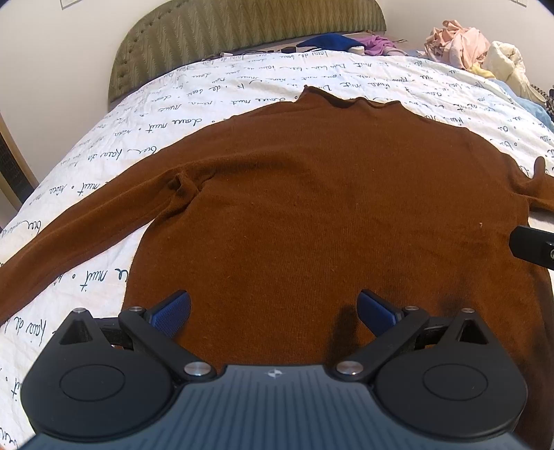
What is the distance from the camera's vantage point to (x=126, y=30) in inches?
25.87

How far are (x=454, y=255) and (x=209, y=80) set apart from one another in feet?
1.767

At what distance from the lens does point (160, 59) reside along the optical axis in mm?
801

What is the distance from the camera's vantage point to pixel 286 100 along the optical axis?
1.298 ft

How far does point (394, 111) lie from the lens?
0.345m

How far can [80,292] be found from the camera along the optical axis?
0.609 feet

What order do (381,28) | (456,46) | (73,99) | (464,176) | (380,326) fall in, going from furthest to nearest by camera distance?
(381,28)
(73,99)
(456,46)
(464,176)
(380,326)

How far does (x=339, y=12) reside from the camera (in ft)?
3.954

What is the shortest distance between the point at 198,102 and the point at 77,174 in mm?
239

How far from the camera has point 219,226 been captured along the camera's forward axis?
0.696 ft

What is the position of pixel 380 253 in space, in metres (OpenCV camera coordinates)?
(0.080, 0.018, 0.185)

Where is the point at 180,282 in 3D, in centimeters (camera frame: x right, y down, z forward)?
(-7.0, 3.9, 18.2)

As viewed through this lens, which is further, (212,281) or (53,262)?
(53,262)

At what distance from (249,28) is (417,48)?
39.55 inches

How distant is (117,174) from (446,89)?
67.5 cm

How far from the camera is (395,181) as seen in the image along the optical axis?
235mm

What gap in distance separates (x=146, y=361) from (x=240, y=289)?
0.117 m

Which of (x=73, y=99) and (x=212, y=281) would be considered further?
(x=73, y=99)

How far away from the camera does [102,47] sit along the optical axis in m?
0.636

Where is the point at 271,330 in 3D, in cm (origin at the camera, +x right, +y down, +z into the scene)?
(-0.2, 6.2, 15.4)

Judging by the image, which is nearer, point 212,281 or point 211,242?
point 212,281

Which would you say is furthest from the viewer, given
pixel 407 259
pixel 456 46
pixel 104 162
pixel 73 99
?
pixel 73 99

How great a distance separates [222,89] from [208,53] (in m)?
0.731
